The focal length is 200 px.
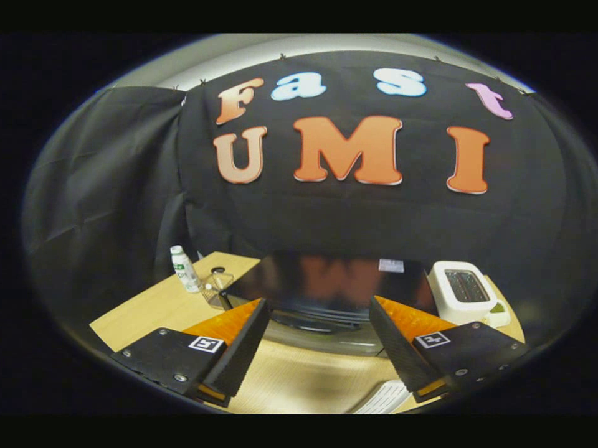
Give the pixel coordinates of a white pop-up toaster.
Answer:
[463, 292]

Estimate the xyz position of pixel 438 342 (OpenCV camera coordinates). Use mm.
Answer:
(61, 61, 59)

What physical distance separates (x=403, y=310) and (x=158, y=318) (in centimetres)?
71.2

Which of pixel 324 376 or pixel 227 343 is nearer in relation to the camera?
pixel 227 343

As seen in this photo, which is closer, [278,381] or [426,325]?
[426,325]

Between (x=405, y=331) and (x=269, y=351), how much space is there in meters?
0.429

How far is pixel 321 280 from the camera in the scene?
0.403 meters

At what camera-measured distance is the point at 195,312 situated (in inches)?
21.66

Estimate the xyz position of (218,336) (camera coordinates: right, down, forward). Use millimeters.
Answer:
(-45, 68, 88)

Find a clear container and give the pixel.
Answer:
[218,289]

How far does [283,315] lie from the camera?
0.312 metres

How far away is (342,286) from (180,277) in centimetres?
57.0

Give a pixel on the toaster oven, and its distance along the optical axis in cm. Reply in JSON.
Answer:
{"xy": [324, 280], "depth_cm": 40.3}

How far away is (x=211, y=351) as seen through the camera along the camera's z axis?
2.58 inches

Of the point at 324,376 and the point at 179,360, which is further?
the point at 324,376

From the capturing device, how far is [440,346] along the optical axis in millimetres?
56

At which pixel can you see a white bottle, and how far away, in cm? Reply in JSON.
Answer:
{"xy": [185, 267], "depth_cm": 62.0}

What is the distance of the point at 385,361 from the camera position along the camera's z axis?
0.305 metres

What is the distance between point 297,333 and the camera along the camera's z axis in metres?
0.362

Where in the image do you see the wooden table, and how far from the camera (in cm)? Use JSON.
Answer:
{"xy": [162, 307], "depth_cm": 54.7}

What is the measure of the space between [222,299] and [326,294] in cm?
19.6

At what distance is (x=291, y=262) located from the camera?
485 millimetres
